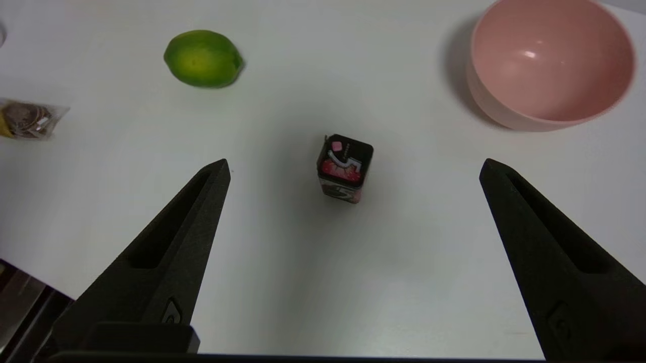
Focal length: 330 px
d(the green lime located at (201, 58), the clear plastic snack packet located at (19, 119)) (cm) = 24.6
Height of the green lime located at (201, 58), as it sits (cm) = 6.4
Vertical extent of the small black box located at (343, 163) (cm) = 8.3
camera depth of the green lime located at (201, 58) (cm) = 35.2
